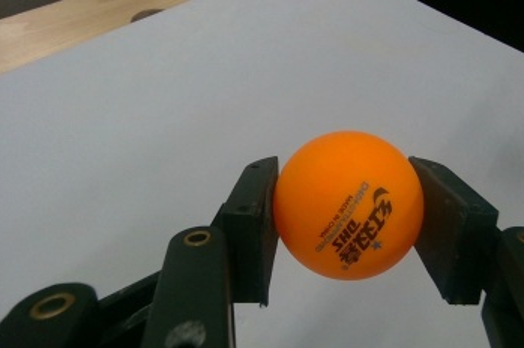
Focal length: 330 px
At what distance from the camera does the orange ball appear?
about 0.082 m
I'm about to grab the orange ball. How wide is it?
about 0.040 m
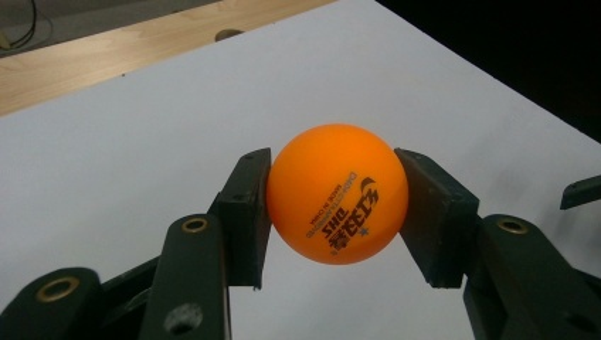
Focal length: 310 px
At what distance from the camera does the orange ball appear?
about 0.081 m
